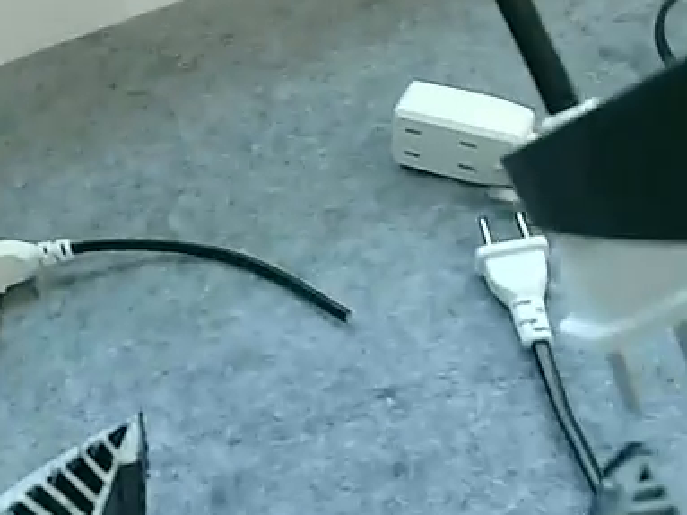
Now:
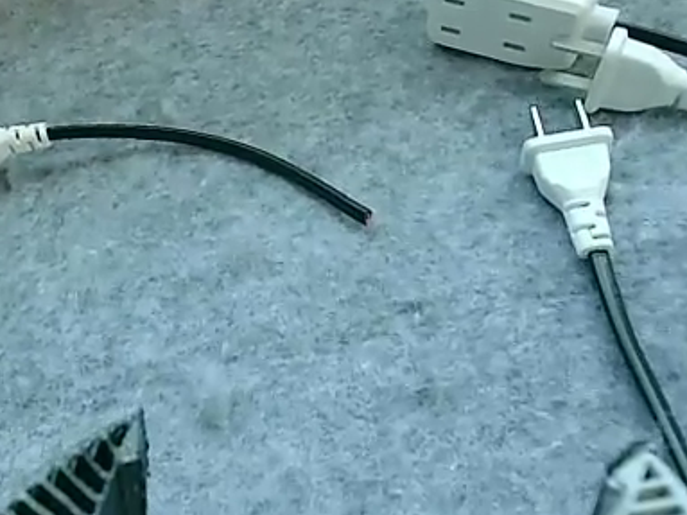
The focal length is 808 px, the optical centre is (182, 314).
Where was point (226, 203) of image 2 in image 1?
[227, 305]
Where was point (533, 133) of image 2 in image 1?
[483, 242]
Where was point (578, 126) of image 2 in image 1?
[520, 235]
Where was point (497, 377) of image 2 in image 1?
[460, 451]
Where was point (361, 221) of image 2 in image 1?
[341, 319]
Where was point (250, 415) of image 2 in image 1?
[252, 490]
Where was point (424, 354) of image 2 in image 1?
[398, 432]
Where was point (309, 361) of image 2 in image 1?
[301, 441]
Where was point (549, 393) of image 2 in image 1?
[504, 464]
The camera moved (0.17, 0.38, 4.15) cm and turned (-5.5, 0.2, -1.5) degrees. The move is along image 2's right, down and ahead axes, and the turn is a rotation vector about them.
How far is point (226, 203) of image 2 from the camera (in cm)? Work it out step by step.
Same point in image 1: (227, 305)
Lens distortion: small
Without the rotation = (227, 305) rotated by (5.5, -0.2, 1.5) degrees = (226, 228)
Shift in y = 228 - 203 = 25 px
Pixels from centre = 228 - 314 = -86 px
Depth = (focal length * move down - pixels from centre * move ahead) / shift = (808 * 0.38 - (-86) * 4.15) / 25 = (307.04 - (-356.9)) / 25 = 663.94 / 25 = 26.6 cm
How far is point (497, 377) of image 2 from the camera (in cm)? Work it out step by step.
Same point in image 1: (460, 451)
Lens distortion: small
Without the rotation = (460, 451) rotated by (5.5, -0.2, 1.5) degrees = (451, 379)
Shift in x = 451 - 497 = -46 px
Pixels from centre = 451 - 182 = 269 px
Depth = (focal length * move right - pixels from centre * move ahead) / shift = (808 * 0.17 - 269 * 4.15) / (-46) = (137.36 - 1116.35) / (-46) = -978.99 / (-46) = 21.3 cm
